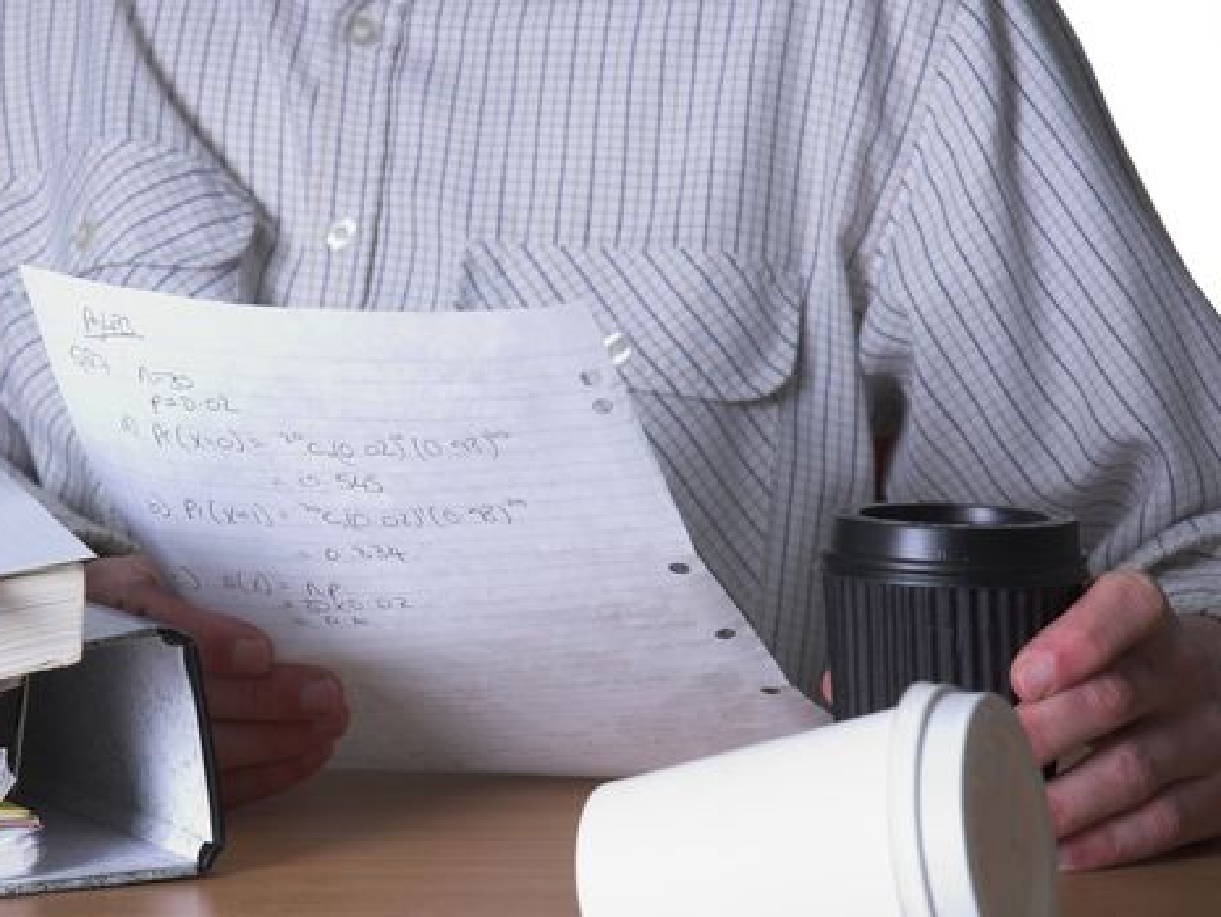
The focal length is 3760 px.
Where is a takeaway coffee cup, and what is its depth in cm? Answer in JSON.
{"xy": [939, 596], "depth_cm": 122.4}
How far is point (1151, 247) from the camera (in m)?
1.688
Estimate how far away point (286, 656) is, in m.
1.420
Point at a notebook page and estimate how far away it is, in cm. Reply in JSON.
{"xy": [417, 522], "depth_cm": 133.1}
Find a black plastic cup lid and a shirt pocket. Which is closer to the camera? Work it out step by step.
Black plastic cup lid: at (955, 546), depth ≈ 121.5 cm
Shirt pocket: at (682, 370), depth ≈ 175.4 cm
Depths: 121.5 < 175.4
Answer: black plastic cup lid
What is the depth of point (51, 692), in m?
1.421
